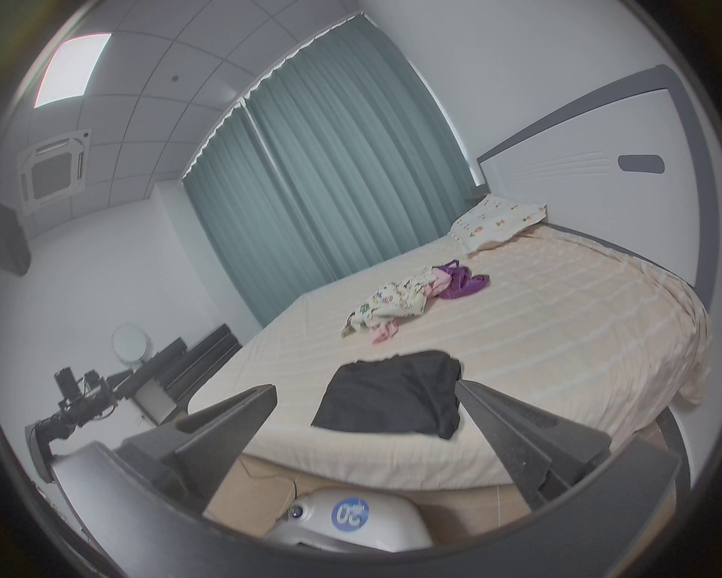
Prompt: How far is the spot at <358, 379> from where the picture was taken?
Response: 17.8 inches

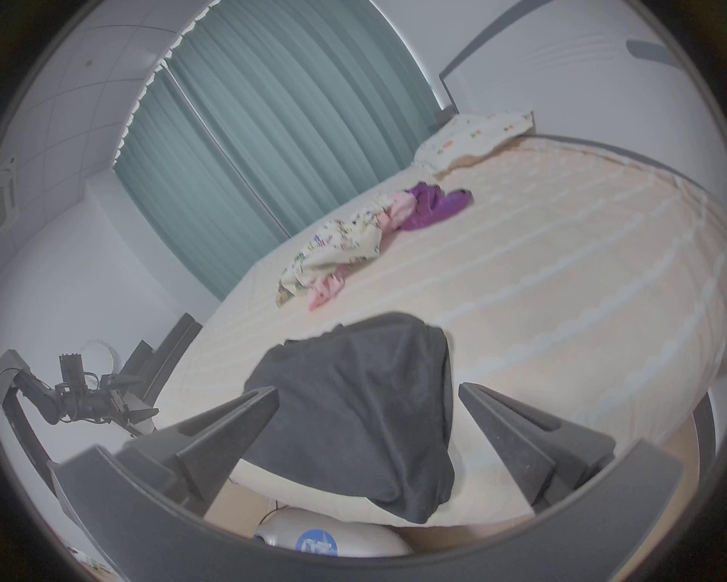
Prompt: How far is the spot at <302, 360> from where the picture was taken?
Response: 10.5 inches

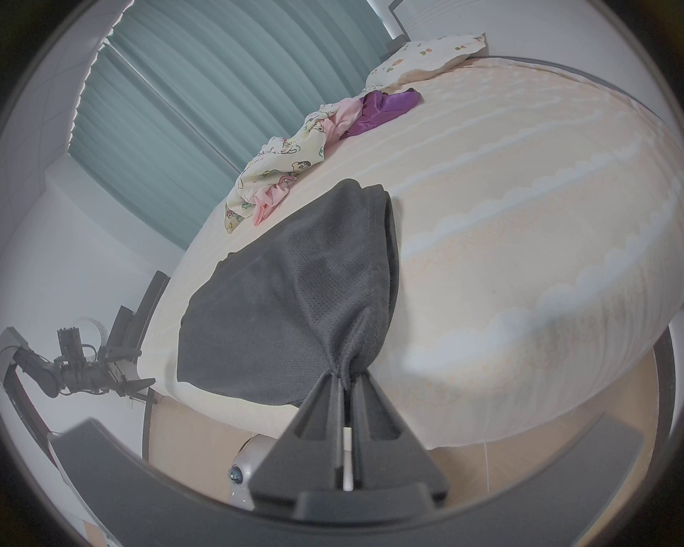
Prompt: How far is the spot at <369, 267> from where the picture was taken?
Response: 4.3 inches

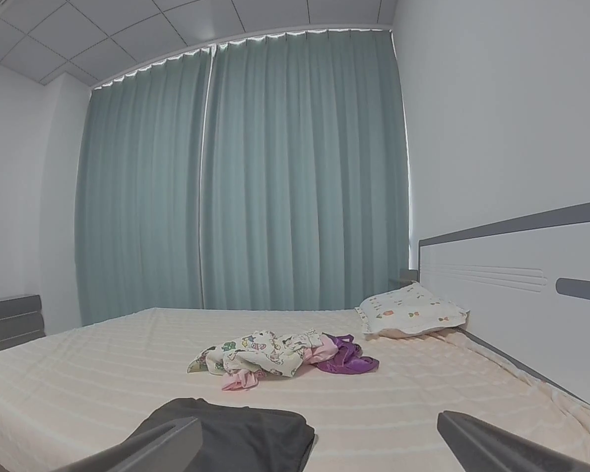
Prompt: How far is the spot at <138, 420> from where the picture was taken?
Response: 16.2 inches

